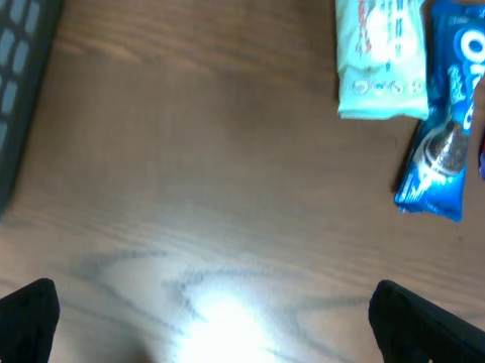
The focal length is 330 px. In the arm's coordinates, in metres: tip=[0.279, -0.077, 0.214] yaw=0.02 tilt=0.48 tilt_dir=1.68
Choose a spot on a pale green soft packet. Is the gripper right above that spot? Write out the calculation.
Pale green soft packet: at (381, 26)
Going straight down, the gripper lands at: (220, 221)
Offset right in the image: about 0.135 m
Offset up in the image: about 0.168 m
Image right, in the arm's axes = (cos(yaw), sin(yaw)) = (cos(0.02), sin(0.02)) = (1.000, 0.020)
Image up, in the arm's axes = (-sin(yaw), cos(yaw)) = (-0.020, 1.000)
Move = offset right * image right + offset up * image up = 0.135 * (1.000, 0.020) + 0.168 * (-0.020, 1.000) = (0.132, 0.171) m
New position = tip + move = (0.279, -0.077) + (0.132, 0.171) = (0.411, 0.094) m
Length of the move = sqrt(0.132^2 + 0.171^2) = 0.216 m
Lined up (within 0.02 m)? 0.216 >= 0.02, so no
